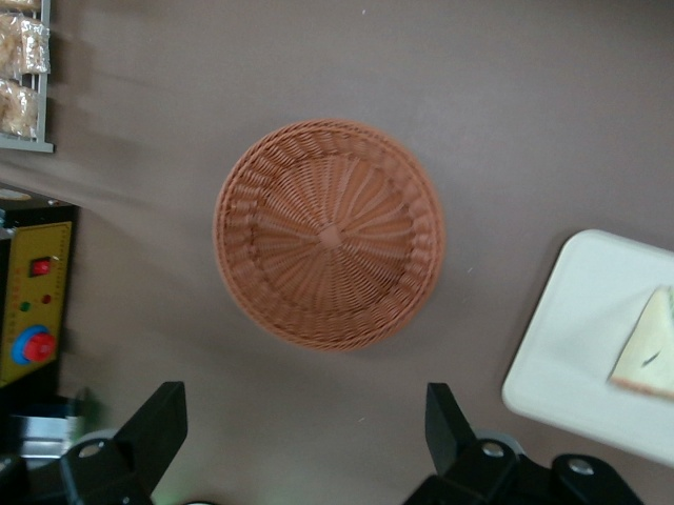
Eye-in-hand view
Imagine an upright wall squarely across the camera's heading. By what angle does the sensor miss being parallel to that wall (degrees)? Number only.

77

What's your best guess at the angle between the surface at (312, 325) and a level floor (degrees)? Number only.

55

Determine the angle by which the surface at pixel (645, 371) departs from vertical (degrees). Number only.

86

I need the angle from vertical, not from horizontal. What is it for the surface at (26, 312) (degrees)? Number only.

0

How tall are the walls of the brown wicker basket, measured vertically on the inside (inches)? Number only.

2

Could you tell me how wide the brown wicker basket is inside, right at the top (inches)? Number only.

11

